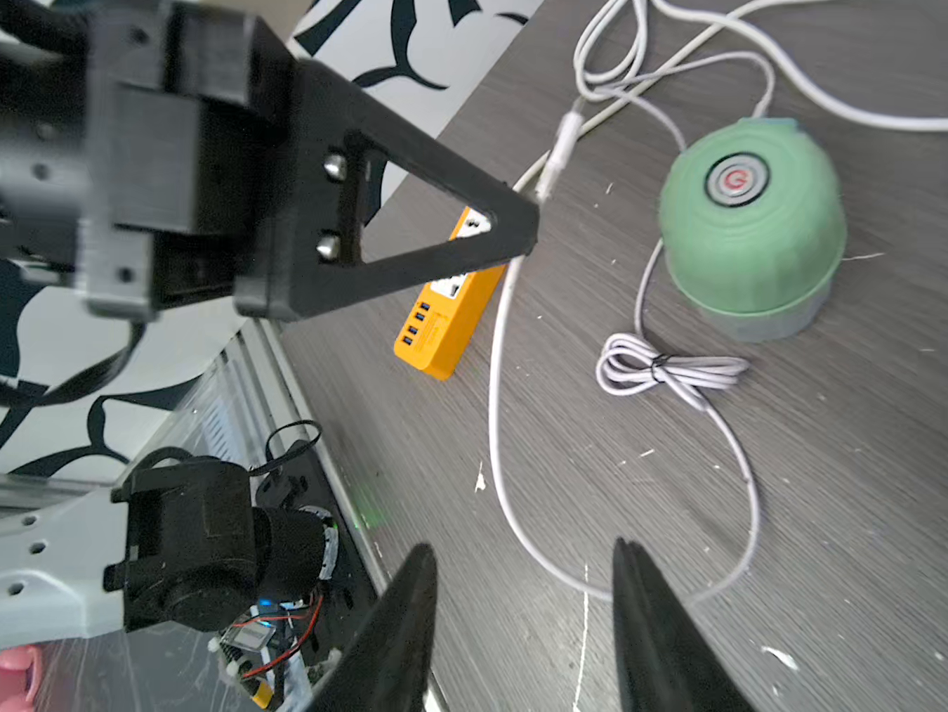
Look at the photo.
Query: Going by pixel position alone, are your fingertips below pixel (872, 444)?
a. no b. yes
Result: b
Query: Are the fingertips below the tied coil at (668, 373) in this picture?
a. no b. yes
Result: b
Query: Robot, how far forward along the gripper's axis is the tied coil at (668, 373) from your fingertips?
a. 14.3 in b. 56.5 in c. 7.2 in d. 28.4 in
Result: c
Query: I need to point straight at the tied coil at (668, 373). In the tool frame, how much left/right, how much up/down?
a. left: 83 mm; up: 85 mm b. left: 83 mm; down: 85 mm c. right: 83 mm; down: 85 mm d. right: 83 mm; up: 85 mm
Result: c
